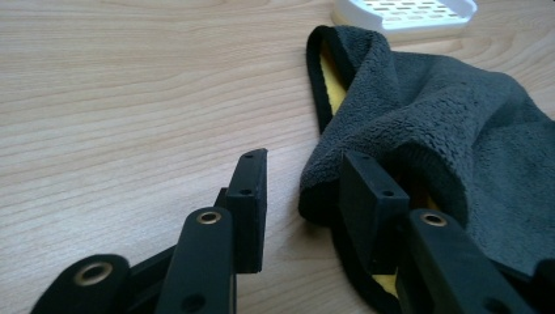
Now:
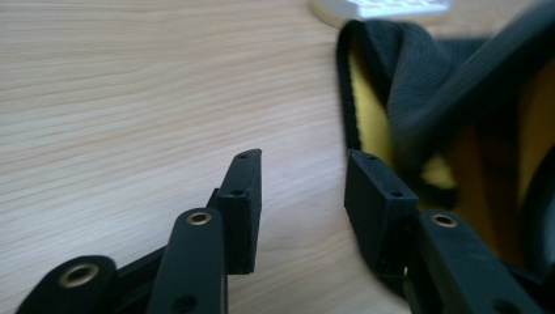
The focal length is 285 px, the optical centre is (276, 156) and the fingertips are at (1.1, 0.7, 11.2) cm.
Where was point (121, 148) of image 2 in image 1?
[155, 154]
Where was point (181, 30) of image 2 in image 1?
[210, 40]
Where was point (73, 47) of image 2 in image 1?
[110, 55]
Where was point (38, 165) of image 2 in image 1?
[78, 169]
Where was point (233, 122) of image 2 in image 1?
[261, 131]
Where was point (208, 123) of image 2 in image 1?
[237, 132]
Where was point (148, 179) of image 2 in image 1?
[181, 186]
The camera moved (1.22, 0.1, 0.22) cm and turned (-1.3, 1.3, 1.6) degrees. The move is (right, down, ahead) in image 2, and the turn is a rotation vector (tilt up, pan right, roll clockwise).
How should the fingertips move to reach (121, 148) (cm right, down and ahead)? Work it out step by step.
In image 1: (155, 154)
Lens distortion: small
Without the rotation = (155, 154) rotated by (1.3, -1.3, -1.6) degrees = (147, 151)
Shift in x = 147 − 121 = 26 px
Pixels from centre = 147 − 276 = -129 px
Depth = (focal length × move right − pixels from centre × move ahead) ÷ shift = (285 × 1.22 − (-129) × 0.22) ÷ 26 = (347.7 − (-28.38)) ÷ 26 = 376.08 ÷ 26 = 14.5 cm
Right of the camera = (x − centre x) × depth ÷ focal length = (121 − 276) × 14.5 ÷ 285 = -7.9 cm
Down from the camera = (y − centre y) × depth ÷ focal length = (148 − 156) × 14.5 ÷ 285 = -0.4 cm
From the fingertips = (right, down, depth) − fingertips = (-7.9, -0.4, 14.5) − (1.1, 0.7, 11.2) = (-9.0, -1.1, 3.3) cm
Would the fingertips close on that exact spot? no
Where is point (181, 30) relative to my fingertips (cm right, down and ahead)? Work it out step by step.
In image 1: (210, 40)
Lens distortion: small
Without the rotation = (210, 40) rotated by (1.3, -1.3, -1.6) degrees = (199, 34)
Shift in x = 199 − 181 = 18 px
Pixels from centre = 199 − 276 = -77 px
Depth = (focal length × move right − pixels from centre × move ahead) ÷ shift = (285 × 1.22 − (-77) × 0.22) ÷ 18 = (347.7 − (-16.94)) ÷ 18 = 364.64 ÷ 18 = 20.3 cm
Right of the camera = (x − centre x) × depth ÷ focal length = (181 − 276) × 20.3 ÷ 285 = -6.8 cm
Down from the camera = (y − centre y) × depth ÷ focal length = (30 − 156) × 20.3 ÷ 285 = -9.0 cm
From the fingertips = (right, down, depth) − fingertips = (-6.8, -9.0, 20.3) − (1.1, 0.7, 11.2) = (-7.9, -9.7, 9.1) cm
Would the fingertips close on that exact spot? no
